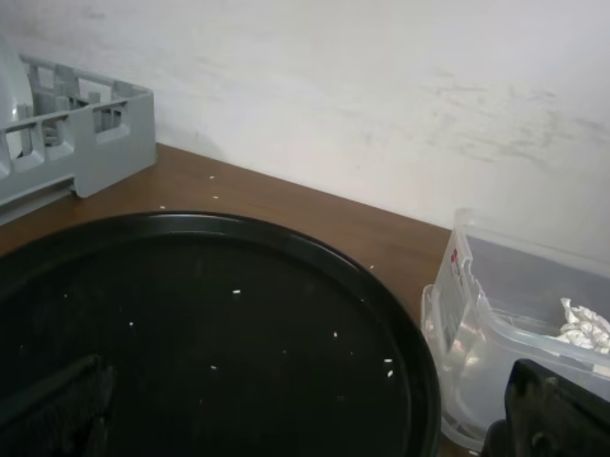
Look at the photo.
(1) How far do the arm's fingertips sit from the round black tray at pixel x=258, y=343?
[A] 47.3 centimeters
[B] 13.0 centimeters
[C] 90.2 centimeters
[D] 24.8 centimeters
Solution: D
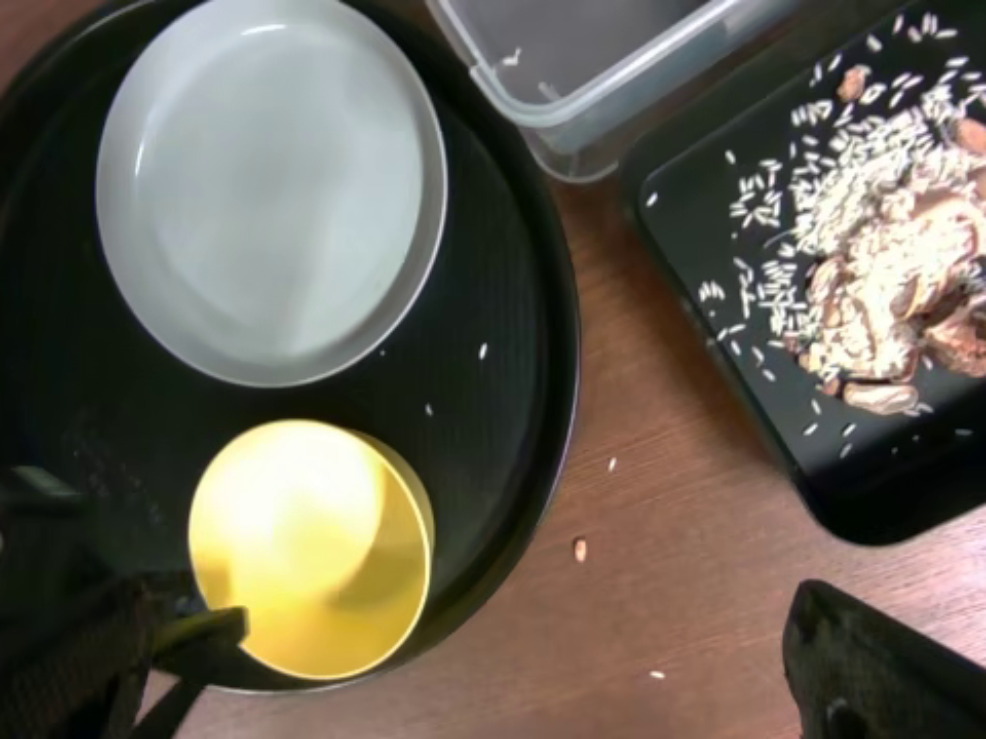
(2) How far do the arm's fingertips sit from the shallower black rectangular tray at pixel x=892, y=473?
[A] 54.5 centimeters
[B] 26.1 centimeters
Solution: B
